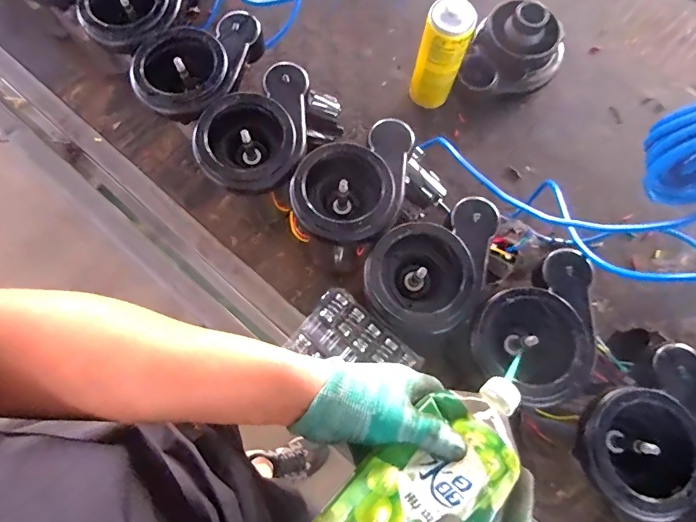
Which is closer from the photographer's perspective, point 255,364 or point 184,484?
point 255,364

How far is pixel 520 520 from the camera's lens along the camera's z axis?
322 millimetres

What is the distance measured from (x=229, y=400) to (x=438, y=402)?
17.2 centimetres

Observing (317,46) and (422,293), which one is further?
(317,46)

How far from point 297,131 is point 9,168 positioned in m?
1.56

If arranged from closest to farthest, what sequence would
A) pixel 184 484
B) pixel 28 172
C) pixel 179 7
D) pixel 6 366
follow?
pixel 6 366 < pixel 184 484 < pixel 179 7 < pixel 28 172

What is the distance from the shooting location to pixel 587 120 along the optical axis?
71.2 cm

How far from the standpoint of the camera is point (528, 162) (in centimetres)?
69.0

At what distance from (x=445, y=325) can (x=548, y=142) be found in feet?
1.44

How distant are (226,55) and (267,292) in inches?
12.50

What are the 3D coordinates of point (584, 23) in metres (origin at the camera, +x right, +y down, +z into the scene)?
(0.419, -0.422, 0.758)

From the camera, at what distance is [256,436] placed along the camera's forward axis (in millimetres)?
1243

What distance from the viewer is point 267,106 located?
0.51 meters

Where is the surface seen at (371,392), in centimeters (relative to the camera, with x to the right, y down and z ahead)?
(1.8, 10.1, 32.8)

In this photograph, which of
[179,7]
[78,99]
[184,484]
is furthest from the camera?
[78,99]

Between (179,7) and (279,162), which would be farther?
(179,7)

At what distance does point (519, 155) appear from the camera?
69.4 centimetres

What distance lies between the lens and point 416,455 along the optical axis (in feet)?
1.07

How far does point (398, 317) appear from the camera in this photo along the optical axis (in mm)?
439

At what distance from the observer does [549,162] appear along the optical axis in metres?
0.69

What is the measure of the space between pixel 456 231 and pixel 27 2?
0.81m

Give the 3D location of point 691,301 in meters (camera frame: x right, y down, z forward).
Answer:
(0.508, 0.060, 0.632)

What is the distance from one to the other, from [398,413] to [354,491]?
62mm
